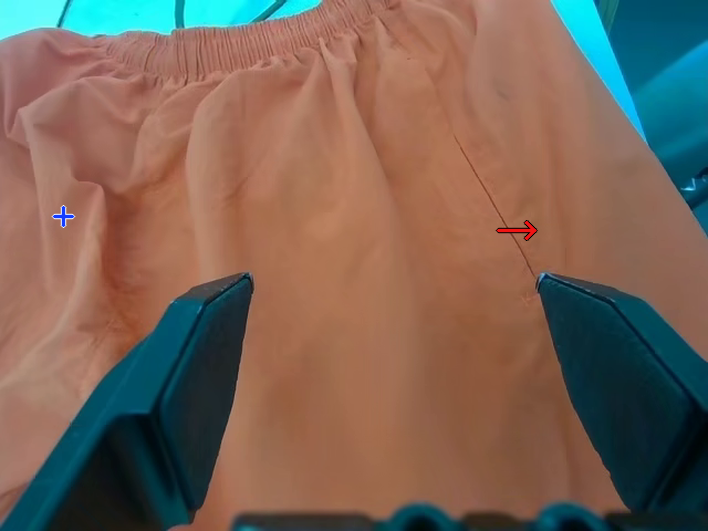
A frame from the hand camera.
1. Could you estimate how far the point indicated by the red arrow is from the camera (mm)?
about 170 mm
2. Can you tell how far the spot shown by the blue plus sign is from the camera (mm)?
about 191 mm
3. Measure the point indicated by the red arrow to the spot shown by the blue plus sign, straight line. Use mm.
about 200 mm
